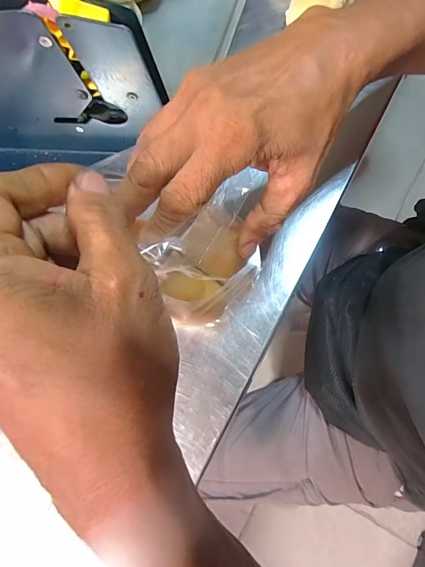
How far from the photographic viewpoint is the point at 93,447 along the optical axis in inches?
4.75

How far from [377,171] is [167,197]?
1042mm

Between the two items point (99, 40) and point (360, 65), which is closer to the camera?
point (360, 65)

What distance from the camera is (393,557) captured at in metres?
0.841

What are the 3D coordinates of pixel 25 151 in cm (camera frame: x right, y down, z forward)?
(-17.4, -12.8, 36.5)

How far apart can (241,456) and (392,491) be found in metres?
0.194

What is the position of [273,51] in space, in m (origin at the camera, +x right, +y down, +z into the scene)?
(0.033, -0.124, 0.181)

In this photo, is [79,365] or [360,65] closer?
[79,365]

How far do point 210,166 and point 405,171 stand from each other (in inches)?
42.49

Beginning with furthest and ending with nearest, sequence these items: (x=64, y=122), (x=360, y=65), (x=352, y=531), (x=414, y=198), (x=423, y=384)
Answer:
(x=414, y=198)
(x=352, y=531)
(x=64, y=122)
(x=423, y=384)
(x=360, y=65)

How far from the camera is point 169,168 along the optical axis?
187 mm

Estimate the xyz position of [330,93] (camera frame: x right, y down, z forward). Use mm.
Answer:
(63, -101, 177)

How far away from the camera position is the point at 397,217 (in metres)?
1.036

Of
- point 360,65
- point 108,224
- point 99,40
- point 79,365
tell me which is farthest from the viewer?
point 99,40

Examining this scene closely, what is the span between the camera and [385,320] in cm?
35.7

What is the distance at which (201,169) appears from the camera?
0.564ft

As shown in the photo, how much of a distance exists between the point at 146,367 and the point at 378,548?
103.0cm

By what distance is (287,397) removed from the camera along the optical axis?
521mm

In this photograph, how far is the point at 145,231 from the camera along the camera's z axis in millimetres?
188

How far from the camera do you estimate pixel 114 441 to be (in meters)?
0.122

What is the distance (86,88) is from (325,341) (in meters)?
0.360

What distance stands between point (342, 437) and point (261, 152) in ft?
1.330

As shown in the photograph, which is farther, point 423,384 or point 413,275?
point 413,275
